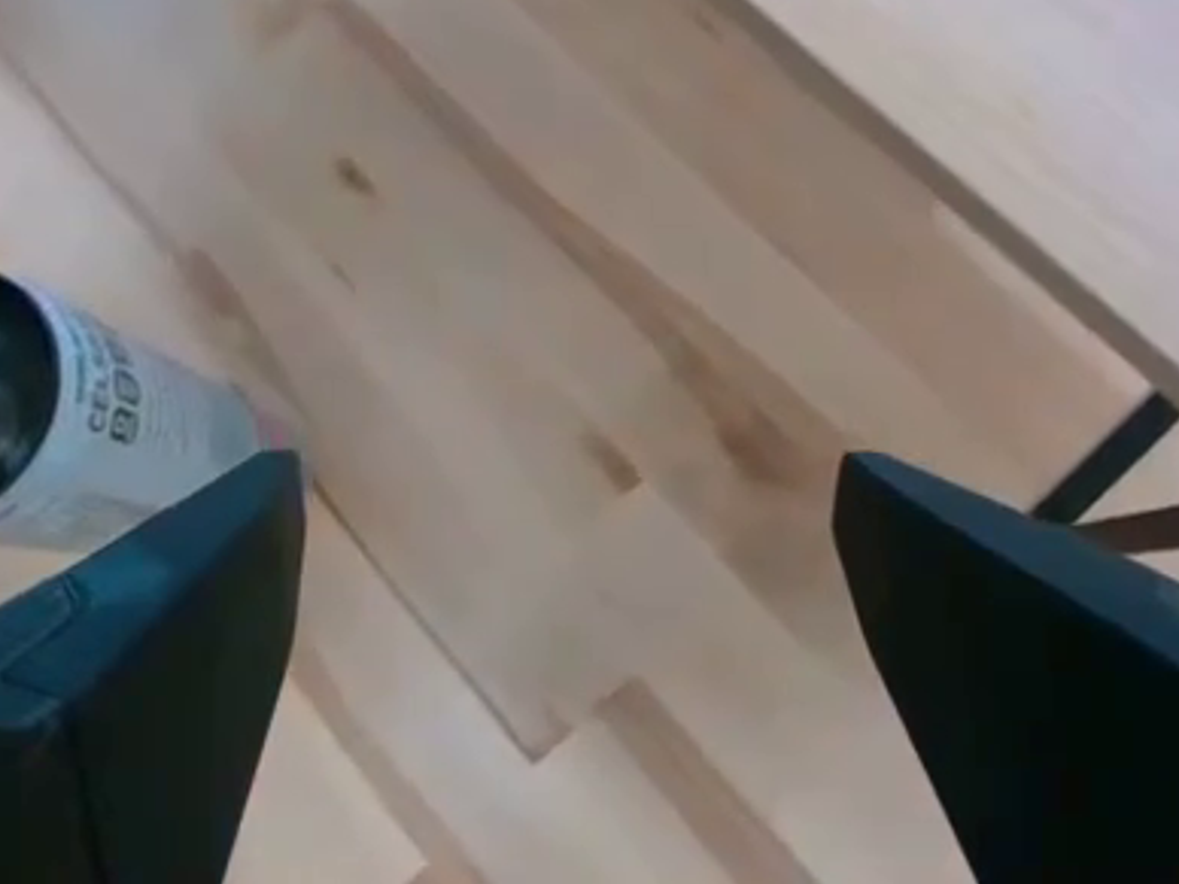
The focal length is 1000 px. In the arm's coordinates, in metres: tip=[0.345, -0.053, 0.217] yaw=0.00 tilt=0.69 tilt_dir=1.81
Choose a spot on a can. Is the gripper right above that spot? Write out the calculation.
Can: at (10, 429)
Where the gripper would land: (665, 606)
Gap right in the image ≈ -0.122 m
Gap up in the image ≈ 0.026 m
Image right, in the arm's axes = (cos(yaw), sin(yaw)) = (cos(0.00), sin(0.00)) = (1.000, 0.000)
Image up, in the arm's axes = (-sin(yaw), cos(yaw)) = (0.000, 1.000)
Move = gap right × image right + gap up × image up = -0.122 × (1.000, 0.000) + 0.026 × (0.000, 1.000) = (-0.122, 0.026) m
Target = tip + move = (0.345, -0.053) + (-0.122, 0.026) = (0.223, -0.027) m
Length of the move = √((-0.122)² + 0.026²) = 0.125 m
Lined up (within 0.02 m)? 0.125 ≥ 0.02, so no
